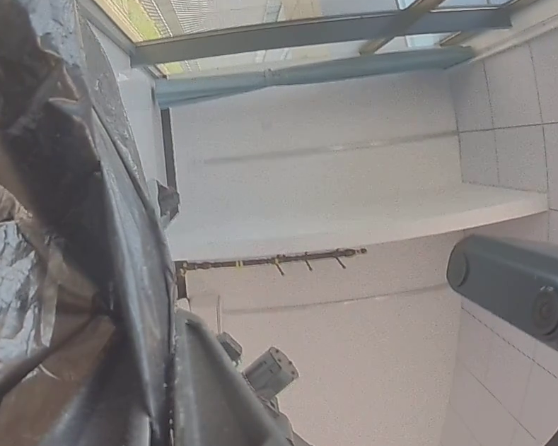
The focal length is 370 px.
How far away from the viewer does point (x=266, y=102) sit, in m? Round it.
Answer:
3.13 metres.
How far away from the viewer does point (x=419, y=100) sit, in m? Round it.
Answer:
3.25 metres.
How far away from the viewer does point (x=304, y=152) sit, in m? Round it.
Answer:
3.22 metres.
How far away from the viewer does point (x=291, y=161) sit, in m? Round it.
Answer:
3.21 metres.
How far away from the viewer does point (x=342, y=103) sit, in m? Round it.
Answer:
3.18 metres.
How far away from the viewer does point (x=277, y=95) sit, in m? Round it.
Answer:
3.12 metres.
